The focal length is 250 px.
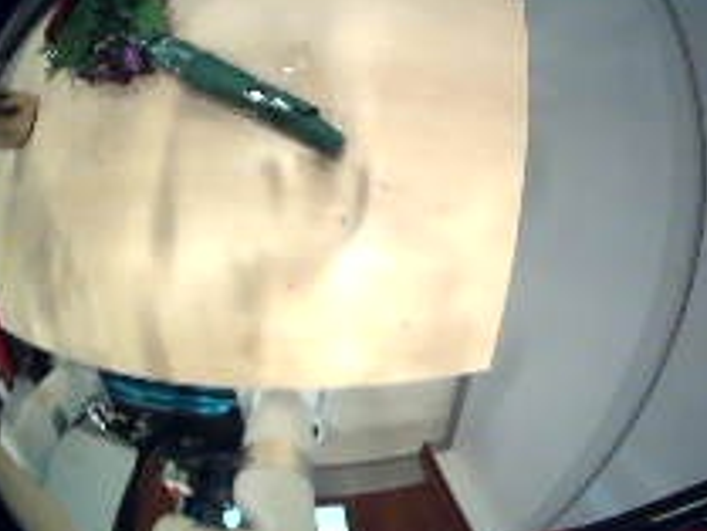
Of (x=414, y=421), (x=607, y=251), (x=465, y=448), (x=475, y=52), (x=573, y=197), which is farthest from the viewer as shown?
(x=414, y=421)

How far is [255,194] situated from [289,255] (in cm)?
8.2

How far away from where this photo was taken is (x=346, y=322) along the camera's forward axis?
340 millimetres

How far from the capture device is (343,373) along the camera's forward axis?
1.179 feet

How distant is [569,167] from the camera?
63.7 centimetres

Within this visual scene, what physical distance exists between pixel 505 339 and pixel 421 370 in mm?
897

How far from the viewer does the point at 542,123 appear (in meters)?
0.730

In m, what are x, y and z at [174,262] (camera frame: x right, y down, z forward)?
(-0.231, -0.004, 0.294)

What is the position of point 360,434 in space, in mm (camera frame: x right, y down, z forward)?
(12, 1150, 1542)

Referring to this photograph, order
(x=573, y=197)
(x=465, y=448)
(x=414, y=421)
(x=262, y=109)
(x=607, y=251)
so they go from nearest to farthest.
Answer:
(x=262, y=109) → (x=607, y=251) → (x=573, y=197) → (x=465, y=448) → (x=414, y=421)

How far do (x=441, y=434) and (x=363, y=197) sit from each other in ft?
6.657

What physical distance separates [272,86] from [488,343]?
1.556 ft

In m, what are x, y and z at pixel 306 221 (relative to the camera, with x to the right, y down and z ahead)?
(-0.057, -0.052, 0.302)

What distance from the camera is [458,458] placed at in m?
1.367

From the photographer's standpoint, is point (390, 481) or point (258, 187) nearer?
point (258, 187)

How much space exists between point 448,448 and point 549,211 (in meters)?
1.692

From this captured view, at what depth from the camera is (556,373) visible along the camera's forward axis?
2.286 feet

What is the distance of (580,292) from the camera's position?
62.3 centimetres

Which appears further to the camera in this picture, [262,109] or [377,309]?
[377,309]

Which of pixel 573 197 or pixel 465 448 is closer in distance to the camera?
pixel 573 197

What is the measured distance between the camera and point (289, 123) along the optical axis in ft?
0.789

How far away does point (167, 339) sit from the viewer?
31.6 centimetres

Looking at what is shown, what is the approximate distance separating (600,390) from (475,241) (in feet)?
2.444
